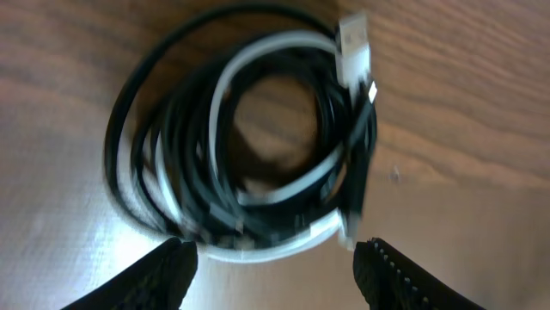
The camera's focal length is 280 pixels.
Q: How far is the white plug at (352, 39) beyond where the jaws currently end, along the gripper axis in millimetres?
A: 48 mm.
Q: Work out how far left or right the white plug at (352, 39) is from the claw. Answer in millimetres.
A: Right: 31 mm.
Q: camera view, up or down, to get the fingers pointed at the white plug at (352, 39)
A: Up.
